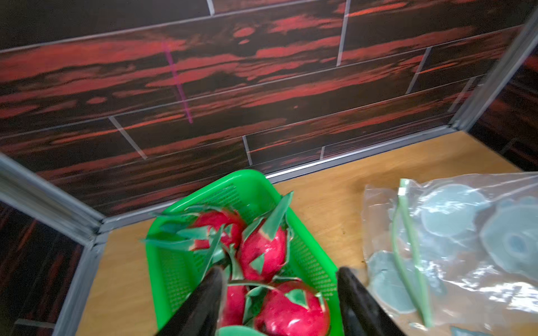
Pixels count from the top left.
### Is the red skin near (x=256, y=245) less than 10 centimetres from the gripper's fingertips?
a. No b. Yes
a.

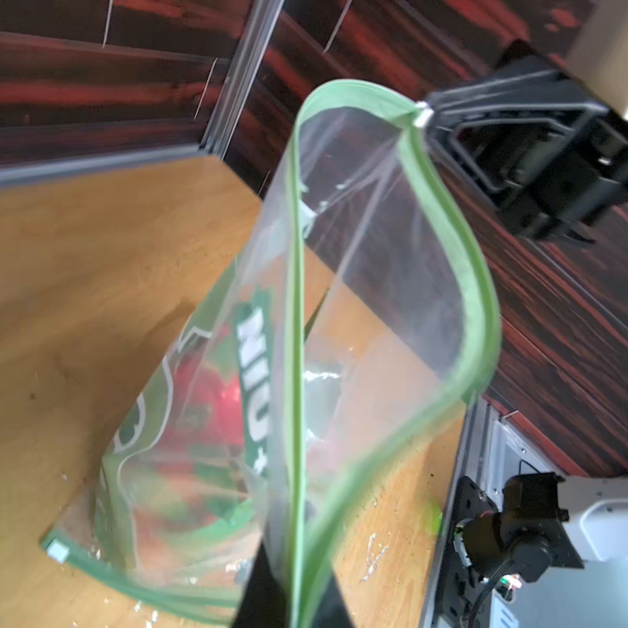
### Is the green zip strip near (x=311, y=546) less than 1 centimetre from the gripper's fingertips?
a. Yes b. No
b.

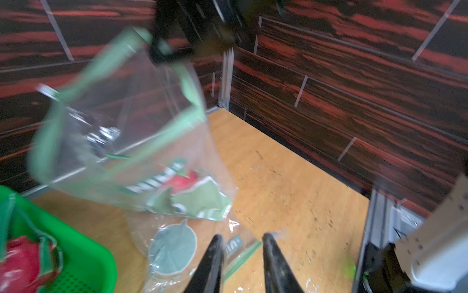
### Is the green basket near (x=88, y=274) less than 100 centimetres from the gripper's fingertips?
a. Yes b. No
a.

